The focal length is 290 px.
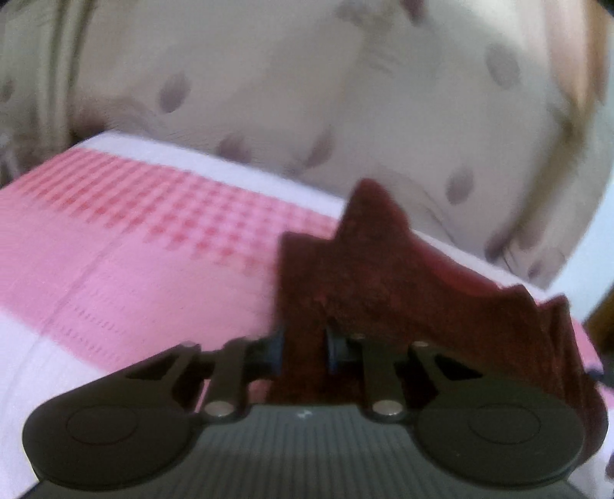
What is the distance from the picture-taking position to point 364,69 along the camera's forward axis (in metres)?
0.338

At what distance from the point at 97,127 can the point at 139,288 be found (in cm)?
38.4

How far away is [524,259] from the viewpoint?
48.0 cm

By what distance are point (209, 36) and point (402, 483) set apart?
1.593 ft

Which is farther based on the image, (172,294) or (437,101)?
(437,101)

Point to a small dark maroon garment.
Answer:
(384, 276)

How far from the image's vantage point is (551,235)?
17.59 inches

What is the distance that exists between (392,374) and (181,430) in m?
0.056

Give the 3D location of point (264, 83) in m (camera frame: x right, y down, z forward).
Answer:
(-0.059, -0.252, 0.363)

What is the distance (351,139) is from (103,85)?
1.381ft

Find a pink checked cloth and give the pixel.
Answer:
(134,238)

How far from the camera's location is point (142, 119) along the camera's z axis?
1.291 feet

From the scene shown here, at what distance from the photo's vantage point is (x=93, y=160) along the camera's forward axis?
31.1 centimetres

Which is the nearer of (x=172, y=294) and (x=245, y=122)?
(x=172, y=294)

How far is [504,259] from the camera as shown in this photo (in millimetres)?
496

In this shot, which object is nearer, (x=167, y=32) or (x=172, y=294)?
(x=172, y=294)

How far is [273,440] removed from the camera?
0.167 ft

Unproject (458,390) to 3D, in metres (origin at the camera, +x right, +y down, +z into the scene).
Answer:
(0.040, 0.035, 0.061)

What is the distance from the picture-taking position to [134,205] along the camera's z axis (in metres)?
0.272
